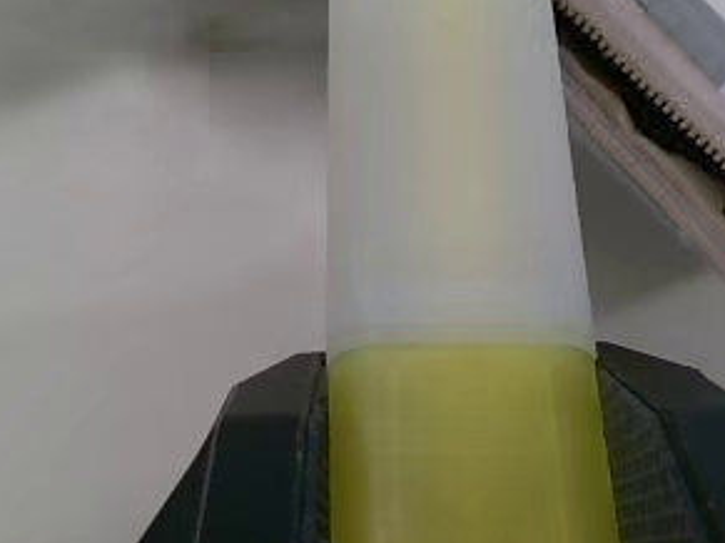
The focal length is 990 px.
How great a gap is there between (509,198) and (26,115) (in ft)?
0.433

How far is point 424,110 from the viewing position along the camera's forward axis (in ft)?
0.341

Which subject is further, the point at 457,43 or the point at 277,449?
the point at 457,43

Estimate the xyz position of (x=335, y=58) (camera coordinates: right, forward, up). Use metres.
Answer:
(-0.003, 0.112, 0.024)

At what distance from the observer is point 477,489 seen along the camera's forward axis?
0.267 ft

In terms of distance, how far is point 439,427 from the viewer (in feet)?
0.276

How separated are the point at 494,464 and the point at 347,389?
0.014 meters

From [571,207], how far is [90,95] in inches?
5.37

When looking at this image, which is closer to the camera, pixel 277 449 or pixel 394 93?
pixel 277 449

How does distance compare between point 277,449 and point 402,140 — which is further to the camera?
point 402,140

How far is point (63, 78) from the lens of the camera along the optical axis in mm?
209

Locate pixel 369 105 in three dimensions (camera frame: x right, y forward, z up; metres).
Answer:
(0.001, 0.105, 0.017)

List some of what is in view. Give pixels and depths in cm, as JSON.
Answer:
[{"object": "highlighter", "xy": [457, 230], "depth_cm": 9.5}]

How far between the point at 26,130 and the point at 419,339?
0.134 meters

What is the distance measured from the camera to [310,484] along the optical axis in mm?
71

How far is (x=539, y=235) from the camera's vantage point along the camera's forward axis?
96 mm

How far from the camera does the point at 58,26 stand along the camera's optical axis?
218 millimetres

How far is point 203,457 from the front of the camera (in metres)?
0.073
